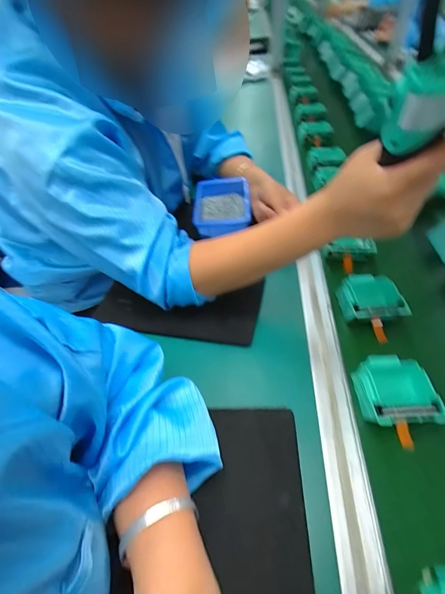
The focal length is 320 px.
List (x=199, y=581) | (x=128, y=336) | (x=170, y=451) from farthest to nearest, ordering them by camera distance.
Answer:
(x=128, y=336) > (x=170, y=451) > (x=199, y=581)

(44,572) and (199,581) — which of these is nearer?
(44,572)

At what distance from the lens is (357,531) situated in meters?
0.290

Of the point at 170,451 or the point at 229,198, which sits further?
the point at 229,198

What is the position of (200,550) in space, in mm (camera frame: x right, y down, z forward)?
(-16, 182, 227)

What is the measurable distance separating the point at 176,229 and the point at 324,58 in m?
1.529

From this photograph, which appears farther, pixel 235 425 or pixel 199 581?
pixel 235 425

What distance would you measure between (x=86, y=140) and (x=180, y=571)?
0.439 metres

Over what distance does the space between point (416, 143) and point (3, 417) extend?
0.334m

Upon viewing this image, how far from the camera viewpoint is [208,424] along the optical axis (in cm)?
30.2

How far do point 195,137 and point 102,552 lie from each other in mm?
680

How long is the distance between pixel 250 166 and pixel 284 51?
1.311m

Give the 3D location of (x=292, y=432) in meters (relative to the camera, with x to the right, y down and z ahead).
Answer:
(0.077, 0.149, 0.347)

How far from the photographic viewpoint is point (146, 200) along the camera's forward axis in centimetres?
43.4

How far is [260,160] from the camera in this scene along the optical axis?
1096mm

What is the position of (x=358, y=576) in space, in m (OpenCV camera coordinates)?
(0.116, 0.239, 0.269)

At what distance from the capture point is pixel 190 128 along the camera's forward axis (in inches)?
24.40

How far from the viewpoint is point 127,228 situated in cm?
41.6

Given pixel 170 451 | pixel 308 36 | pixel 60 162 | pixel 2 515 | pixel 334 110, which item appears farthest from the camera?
pixel 308 36

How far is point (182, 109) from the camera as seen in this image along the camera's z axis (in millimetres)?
532

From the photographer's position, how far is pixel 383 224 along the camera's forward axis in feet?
1.021

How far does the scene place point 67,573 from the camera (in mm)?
182

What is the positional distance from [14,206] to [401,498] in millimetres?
634
